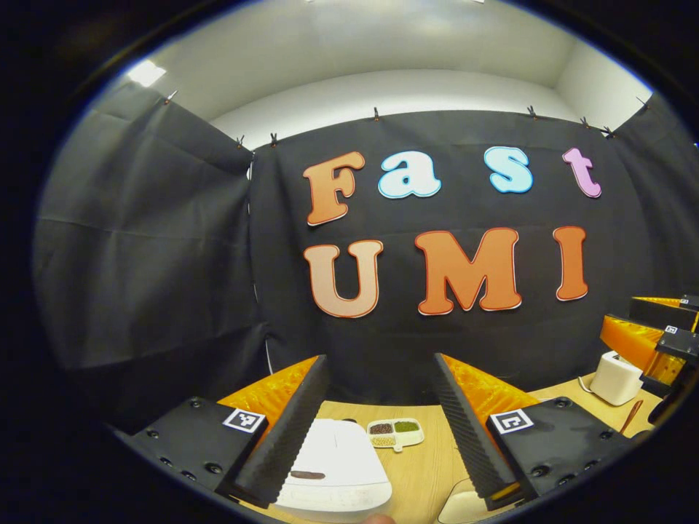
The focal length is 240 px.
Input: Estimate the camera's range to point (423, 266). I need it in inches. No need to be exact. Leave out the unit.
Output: 31
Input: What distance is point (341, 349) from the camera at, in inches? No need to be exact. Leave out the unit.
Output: 36
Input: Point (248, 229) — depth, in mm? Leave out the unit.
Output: 1126
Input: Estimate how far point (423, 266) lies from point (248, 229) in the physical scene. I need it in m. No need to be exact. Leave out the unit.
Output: 0.88
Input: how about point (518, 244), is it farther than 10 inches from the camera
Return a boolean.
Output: True
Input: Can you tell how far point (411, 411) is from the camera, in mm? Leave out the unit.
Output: 632
